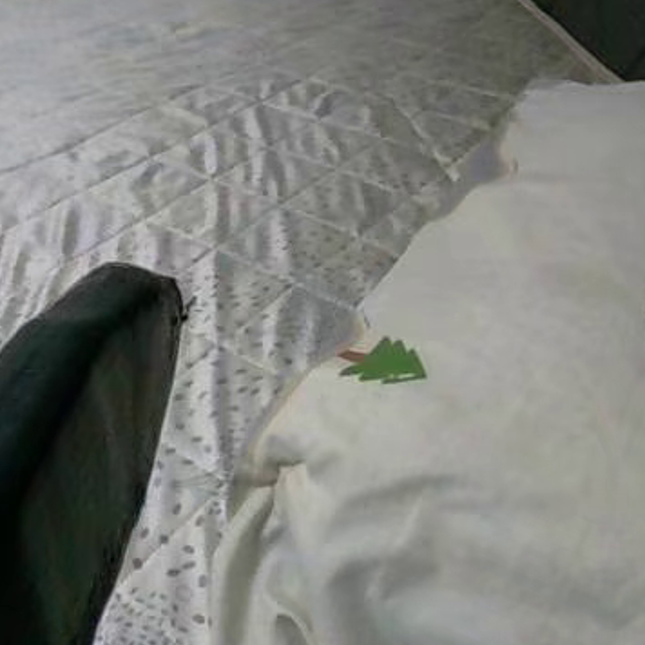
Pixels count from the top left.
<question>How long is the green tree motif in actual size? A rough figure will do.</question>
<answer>5 centimetres.</answer>
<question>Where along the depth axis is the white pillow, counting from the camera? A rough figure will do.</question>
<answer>37 centimetres.</answer>
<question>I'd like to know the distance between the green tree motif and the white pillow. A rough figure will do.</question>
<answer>12 centimetres.</answer>
